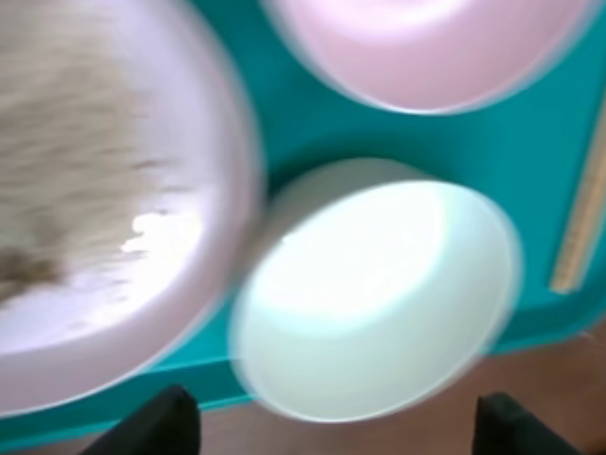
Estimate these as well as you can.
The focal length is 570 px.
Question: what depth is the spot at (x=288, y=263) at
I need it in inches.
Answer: Approximately 9.9 in

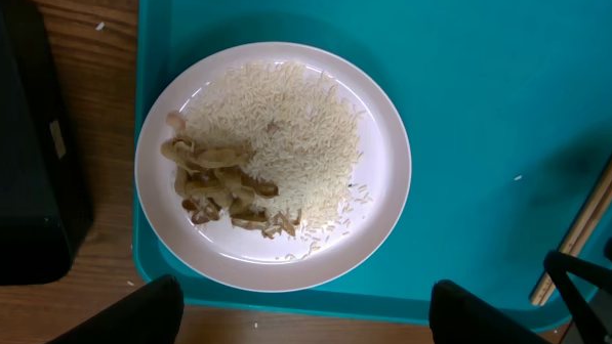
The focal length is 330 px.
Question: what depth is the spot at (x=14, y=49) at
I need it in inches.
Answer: Approximately 6.7 in

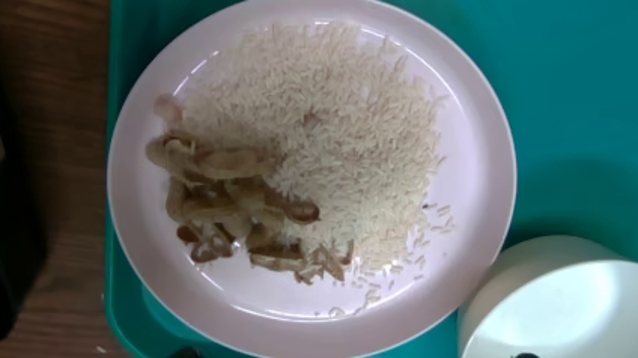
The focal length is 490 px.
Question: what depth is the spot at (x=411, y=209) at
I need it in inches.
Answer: Approximately 9.4 in

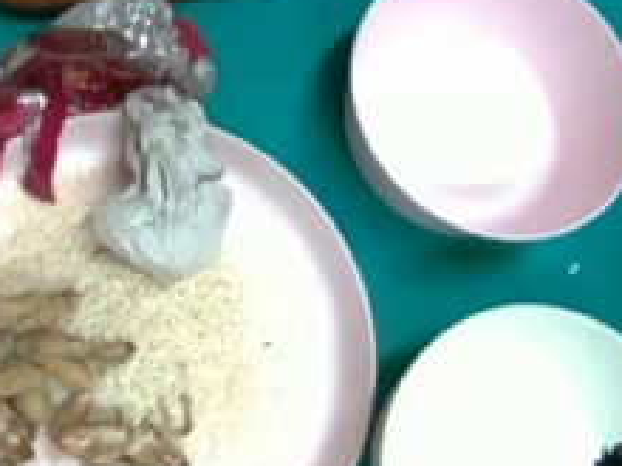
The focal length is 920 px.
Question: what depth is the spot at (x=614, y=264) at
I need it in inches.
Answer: Approximately 16.6 in

